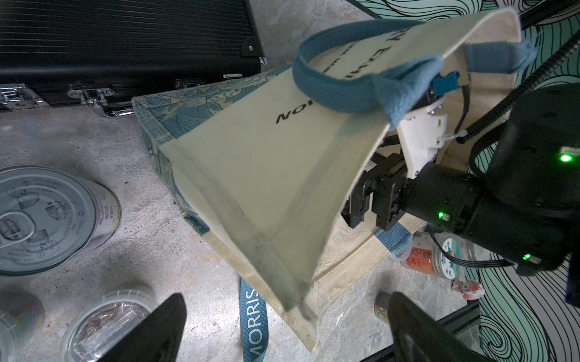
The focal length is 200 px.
Prompt: Relative to the gripper, how far over to the left or right is the silver-lidded jar? I need it in centimeters. Number only. Use signs: + is right.
Response: -17.3

Prompt: Suppose you drive the end effector forward by 13 cm. Would you still come up short of the silver-lidded jar? (Y/N)
Response: N

